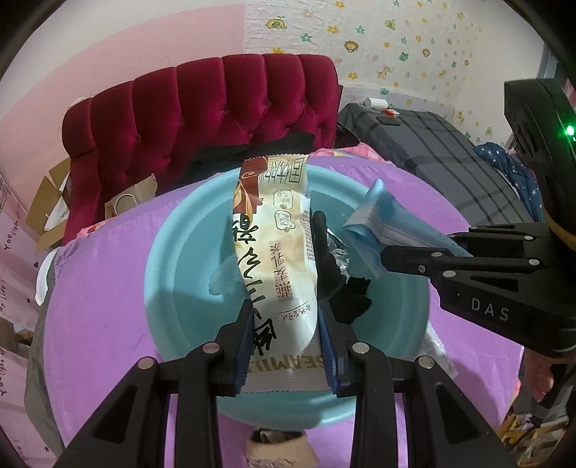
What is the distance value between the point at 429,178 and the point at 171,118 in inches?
42.36

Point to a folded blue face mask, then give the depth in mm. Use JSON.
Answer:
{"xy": [374, 220], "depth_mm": 154}

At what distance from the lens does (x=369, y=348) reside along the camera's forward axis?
7.4cm

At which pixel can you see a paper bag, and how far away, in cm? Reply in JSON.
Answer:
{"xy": [133, 198], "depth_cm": 66.7}

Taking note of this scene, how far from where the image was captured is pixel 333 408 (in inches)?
5.04

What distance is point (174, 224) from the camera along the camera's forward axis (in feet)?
0.659

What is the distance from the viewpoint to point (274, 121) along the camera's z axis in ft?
2.742

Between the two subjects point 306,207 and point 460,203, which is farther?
point 460,203

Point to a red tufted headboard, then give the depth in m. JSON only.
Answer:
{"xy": [201, 119], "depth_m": 0.705}

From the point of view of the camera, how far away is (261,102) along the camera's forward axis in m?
0.759

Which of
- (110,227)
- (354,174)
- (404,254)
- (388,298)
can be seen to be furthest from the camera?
(354,174)

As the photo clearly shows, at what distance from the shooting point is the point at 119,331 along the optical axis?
8.39 inches

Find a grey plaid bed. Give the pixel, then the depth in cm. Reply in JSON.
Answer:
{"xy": [450, 158], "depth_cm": 95.3}

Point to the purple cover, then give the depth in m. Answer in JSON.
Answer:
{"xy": [100, 295], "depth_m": 0.230}

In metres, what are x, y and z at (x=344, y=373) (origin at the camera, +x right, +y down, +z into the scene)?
(0.021, 0.043, 0.066)

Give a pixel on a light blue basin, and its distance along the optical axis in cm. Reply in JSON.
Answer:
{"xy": [172, 252], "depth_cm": 19.8}

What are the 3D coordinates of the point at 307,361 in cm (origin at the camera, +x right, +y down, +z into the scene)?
(1.1, 5.3, 9.4)

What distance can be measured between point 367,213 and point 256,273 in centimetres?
9.5

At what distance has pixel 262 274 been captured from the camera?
0.116m

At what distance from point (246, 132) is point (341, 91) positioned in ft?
2.028

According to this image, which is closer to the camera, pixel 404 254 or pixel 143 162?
pixel 404 254

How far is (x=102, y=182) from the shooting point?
62.6cm

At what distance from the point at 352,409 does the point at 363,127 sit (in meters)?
1.213
